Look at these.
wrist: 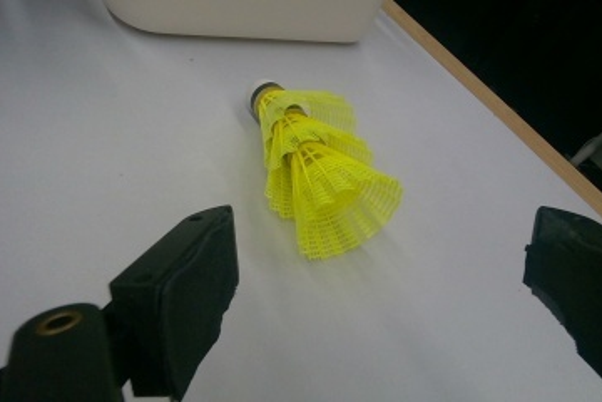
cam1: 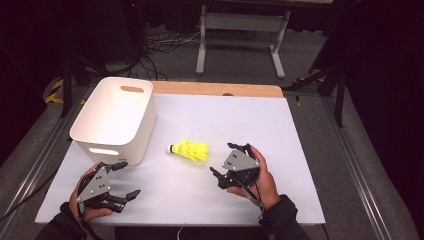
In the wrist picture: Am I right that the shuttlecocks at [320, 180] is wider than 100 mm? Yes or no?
No
